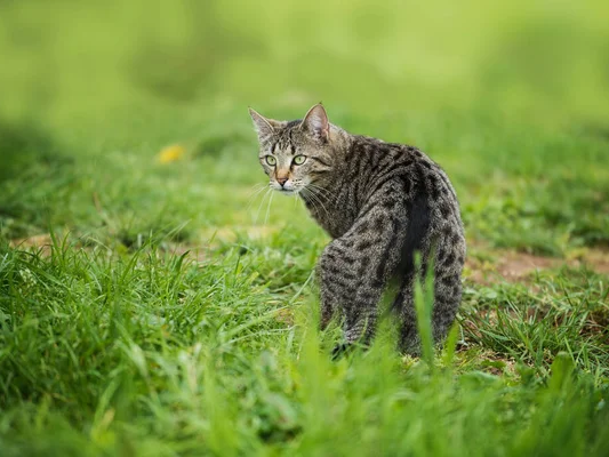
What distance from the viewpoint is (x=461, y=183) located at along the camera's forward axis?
5654 mm

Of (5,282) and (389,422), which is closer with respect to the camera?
(389,422)

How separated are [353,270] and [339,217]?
2.15 feet

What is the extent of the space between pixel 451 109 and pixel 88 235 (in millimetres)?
6497

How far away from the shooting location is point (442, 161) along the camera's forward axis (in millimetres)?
6078

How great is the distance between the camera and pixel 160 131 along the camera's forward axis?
776 cm

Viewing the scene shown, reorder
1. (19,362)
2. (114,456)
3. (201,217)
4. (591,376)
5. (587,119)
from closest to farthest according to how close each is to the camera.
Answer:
(114,456) → (19,362) → (591,376) → (201,217) → (587,119)

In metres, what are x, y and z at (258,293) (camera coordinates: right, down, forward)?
(-0.22, 0.30, 2.91)

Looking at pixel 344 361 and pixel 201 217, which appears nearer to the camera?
pixel 344 361

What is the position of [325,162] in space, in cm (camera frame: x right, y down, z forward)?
(11, -36, 341)

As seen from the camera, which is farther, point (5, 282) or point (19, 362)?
point (5, 282)

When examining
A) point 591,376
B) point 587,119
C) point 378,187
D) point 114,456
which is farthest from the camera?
point 587,119

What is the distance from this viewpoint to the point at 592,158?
248 inches

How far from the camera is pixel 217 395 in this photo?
1.91 m

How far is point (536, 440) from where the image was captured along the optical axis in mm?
1766

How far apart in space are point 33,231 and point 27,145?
7.51 feet

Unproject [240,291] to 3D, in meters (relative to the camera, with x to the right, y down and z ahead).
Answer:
(-0.29, 0.29, 2.82)

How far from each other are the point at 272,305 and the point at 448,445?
1427 mm

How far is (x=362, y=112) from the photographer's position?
8004 millimetres

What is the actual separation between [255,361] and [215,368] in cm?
14

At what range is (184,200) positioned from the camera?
4632 millimetres

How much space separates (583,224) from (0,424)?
4.22 meters

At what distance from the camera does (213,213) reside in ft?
15.1
